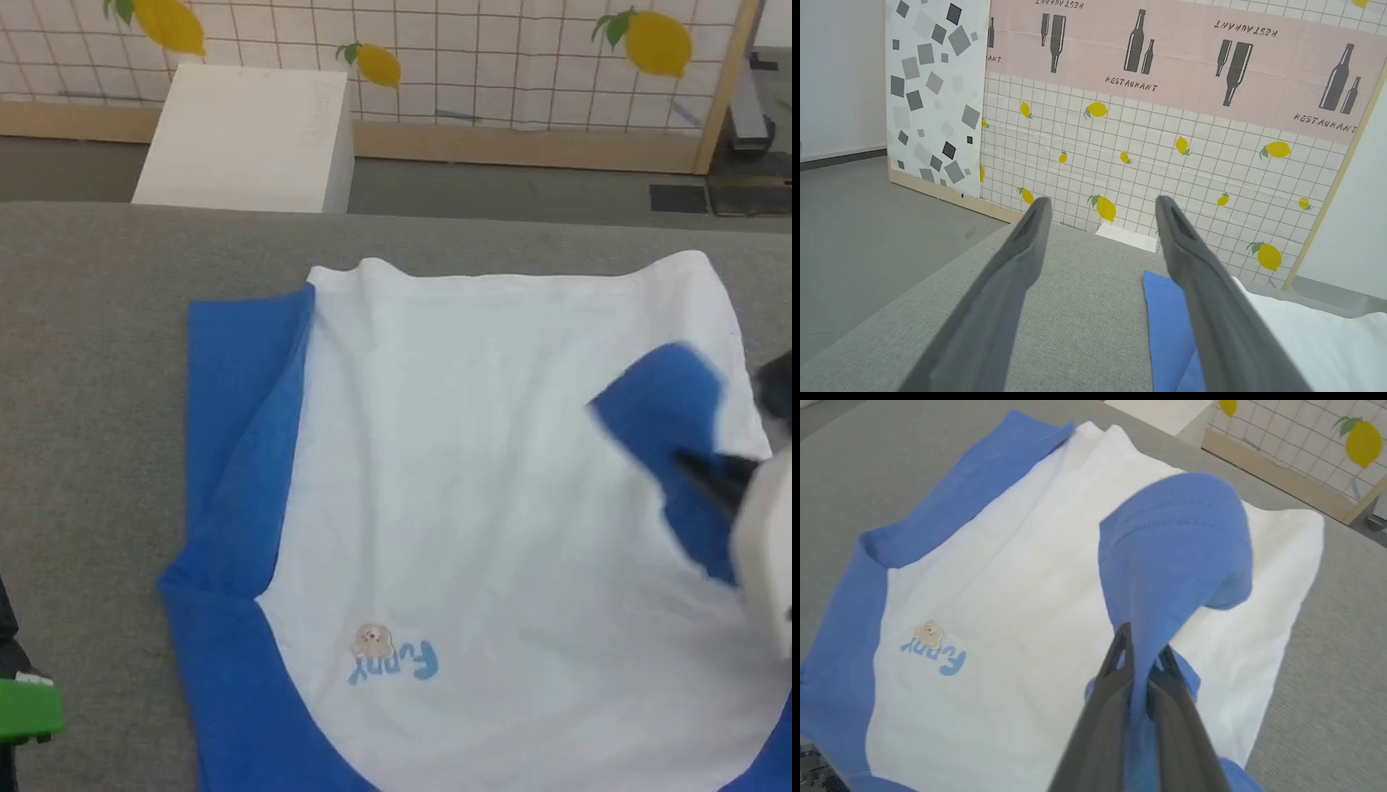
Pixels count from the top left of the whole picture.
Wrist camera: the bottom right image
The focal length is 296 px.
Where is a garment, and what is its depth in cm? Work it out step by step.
Position in the image: (1014, 587)
Edge pixels: (831, 602), (1282, 656)
Apparent size = √((1282 − 831)² + (656 − 602)²) = 454 px
Physical size ≈ 39.7 cm
Distance = focal length × physical size ÷ apparent size = 296 × 39.7 ÷ 454 = 25.9 cm
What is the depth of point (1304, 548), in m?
0.283
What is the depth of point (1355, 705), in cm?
23.6
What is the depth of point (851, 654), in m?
0.245
